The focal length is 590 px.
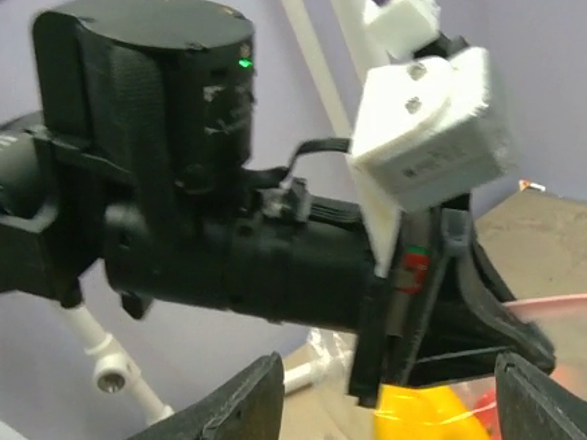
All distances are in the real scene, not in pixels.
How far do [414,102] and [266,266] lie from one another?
91mm

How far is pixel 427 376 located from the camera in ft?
0.852

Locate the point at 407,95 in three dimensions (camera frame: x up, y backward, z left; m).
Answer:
(0.037, -0.176, -0.035)

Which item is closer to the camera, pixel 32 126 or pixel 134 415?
pixel 32 126

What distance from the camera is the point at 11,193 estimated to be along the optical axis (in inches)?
9.63

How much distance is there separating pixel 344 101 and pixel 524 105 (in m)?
0.312

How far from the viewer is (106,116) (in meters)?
0.213

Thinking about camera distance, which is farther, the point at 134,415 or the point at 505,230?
the point at 505,230

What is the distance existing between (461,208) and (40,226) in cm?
15.9

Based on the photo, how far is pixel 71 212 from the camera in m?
0.246

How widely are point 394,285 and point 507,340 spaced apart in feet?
0.266

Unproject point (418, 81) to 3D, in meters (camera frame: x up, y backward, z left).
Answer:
(0.042, -0.178, -0.038)

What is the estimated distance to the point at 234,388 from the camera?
11.7cm

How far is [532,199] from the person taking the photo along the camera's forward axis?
93.2 centimetres

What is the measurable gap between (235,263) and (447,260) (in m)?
0.082

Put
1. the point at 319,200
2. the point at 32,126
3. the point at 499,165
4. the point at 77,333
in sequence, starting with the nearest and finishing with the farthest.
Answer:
the point at 499,165
the point at 319,200
the point at 32,126
the point at 77,333

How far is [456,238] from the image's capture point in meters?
0.205

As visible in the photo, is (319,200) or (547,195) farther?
(547,195)

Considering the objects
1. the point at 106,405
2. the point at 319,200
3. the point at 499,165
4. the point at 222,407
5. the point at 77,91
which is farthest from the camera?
the point at 106,405

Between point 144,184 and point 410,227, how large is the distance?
9.4cm

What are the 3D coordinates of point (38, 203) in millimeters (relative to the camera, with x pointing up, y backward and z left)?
(6, -248, 98)

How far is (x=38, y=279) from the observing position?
0.249m

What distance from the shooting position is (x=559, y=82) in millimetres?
823
